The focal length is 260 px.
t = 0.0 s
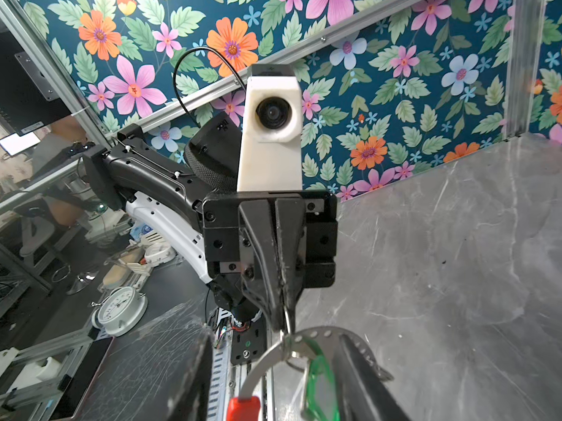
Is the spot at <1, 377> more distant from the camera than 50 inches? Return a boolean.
False

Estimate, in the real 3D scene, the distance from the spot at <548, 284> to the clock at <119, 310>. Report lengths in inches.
34.1

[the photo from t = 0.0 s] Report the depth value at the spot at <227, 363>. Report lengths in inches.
19.4

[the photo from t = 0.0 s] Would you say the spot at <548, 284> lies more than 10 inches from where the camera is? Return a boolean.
True

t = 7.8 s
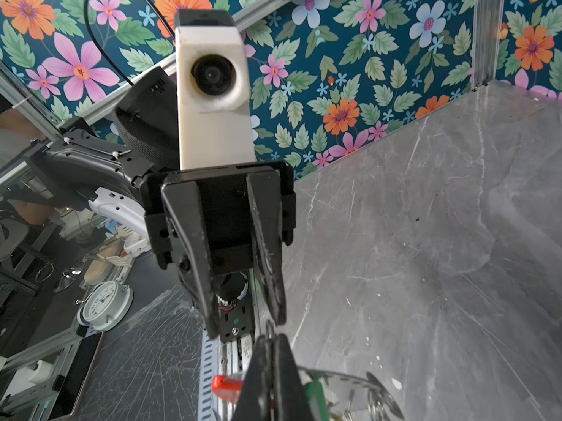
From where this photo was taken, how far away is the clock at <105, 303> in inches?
25.4

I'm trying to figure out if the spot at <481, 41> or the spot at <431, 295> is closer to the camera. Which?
spot at <431, 295>

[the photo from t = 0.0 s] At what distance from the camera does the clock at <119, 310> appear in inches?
25.7

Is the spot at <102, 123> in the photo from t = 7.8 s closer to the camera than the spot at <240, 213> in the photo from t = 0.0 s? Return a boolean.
False

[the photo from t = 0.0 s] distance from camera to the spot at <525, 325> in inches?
15.0

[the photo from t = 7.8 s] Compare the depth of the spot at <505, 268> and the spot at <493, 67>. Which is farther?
spot at <493, 67>

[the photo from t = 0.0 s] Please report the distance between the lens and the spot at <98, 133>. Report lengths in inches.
24.6

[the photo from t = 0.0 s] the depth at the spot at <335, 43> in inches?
23.5

